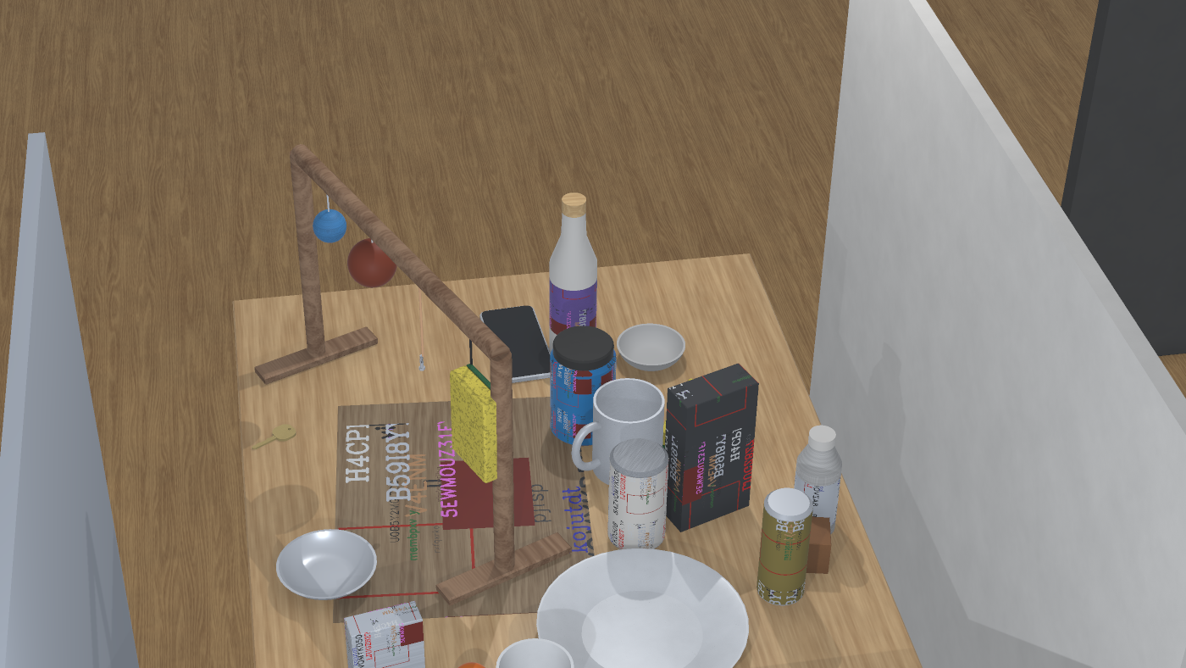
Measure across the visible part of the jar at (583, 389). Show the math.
Actual size ≈ 12.1 cm
Endpoints: (583, 325), (583, 426)
Size in pixels = 426 - 325 = 101 px
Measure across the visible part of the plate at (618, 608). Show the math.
Actual size ≈ 22.5 cm
Endpoints: (539, 608), (745, 608)
Size in pixels = 745 - 539 = 206 px
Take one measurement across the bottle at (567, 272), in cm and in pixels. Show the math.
Actual size ≈ 5.8 cm
Endpoints: (550, 272), (596, 272)
Size in pixels = 596 - 550 = 46 px
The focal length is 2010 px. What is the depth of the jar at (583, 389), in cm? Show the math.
Depth = focal length · actual size / size in pixels = 2010 · 12.1 / 101 = 240.8 cm
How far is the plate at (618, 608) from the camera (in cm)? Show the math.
Depth = focal length · actual size / size in pixels = 2010 · 22.5 / 206 = 219.5 cm
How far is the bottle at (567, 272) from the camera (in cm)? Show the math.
Depth = focal length · actual size / size in pixels = 2010 · 5.8 / 46 = 253.4 cm
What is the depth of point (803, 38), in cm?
513.4
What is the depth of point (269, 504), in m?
2.351
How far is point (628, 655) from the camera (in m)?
2.160
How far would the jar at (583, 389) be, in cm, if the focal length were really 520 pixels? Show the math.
Depth = focal length · actual size / size in pixels = 520 · 12.1 / 101 = 62.3 cm
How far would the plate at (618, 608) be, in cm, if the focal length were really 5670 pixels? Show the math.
Depth = focal length · actual size / size in pixels = 5670 · 22.5 / 206 = 619.3 cm
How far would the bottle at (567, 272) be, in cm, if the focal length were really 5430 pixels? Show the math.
Depth = focal length · actual size / size in pixels = 5430 · 5.8 / 46 = 684.7 cm
